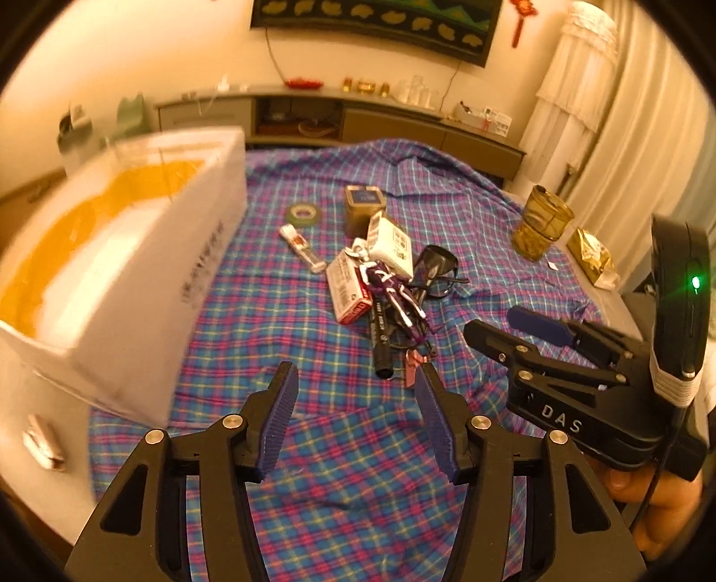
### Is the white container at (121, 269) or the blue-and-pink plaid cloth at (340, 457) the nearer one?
The white container.

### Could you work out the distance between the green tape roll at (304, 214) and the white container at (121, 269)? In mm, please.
269 mm.

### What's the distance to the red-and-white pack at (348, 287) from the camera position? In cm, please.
25.8 cm.

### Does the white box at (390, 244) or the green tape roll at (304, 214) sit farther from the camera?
The green tape roll.

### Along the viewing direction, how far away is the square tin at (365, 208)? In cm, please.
31.9 cm.

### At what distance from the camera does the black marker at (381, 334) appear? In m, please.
0.232 m.

